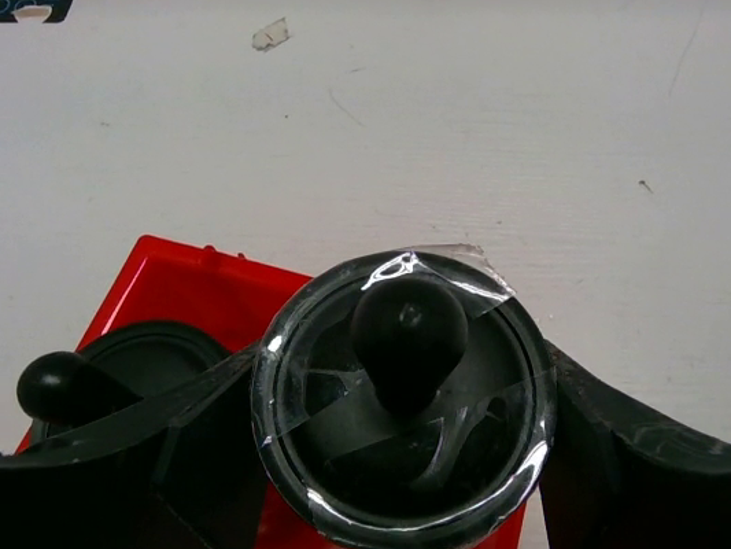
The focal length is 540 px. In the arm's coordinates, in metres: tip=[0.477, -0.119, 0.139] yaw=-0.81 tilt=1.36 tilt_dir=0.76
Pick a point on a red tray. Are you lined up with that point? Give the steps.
Red tray: pixel (229, 297)
Going straight down, the gripper lands at: (405, 350)
Offset right in the picture ≈ -0.076 m
Offset up in the picture ≈ 0.046 m
Picture right, in the arm's axes = (cos(yaw), sin(yaw)) = (cos(-0.81), sin(-0.81)) = (0.689, -0.724)
Picture up, in the arm's axes = (-sin(yaw), cos(yaw)) = (0.724, 0.689)
Move = offset right × picture right + offset up × picture up = -0.076 × (0.689, -0.724) + 0.046 × (0.724, 0.689) = (-0.019, 0.087) m
Goal = tip + move = (0.477, -0.119) + (-0.019, 0.087) = (0.458, -0.032) m
Distance to move = √((-0.019)² + 0.087²) = 0.089 m
Lined up (within 0.02 m)? 0.089 ≥ 0.02, so no
